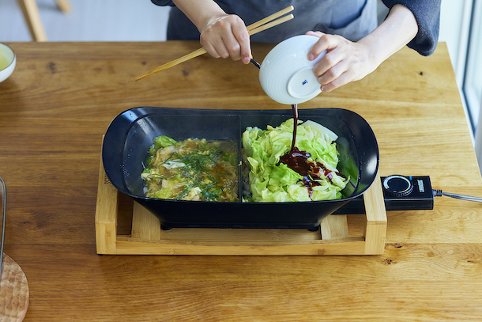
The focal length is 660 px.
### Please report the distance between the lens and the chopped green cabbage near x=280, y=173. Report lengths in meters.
0.918m from the camera.

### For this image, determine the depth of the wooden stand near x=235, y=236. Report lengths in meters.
0.947m.

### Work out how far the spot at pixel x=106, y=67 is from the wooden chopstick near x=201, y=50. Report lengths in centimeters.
Looks like 32.8cm.

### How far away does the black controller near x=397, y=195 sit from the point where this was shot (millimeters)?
Maybe 952mm.

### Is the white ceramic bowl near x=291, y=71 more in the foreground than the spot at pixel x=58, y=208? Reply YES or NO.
YES

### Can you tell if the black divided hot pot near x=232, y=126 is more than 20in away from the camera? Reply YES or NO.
YES

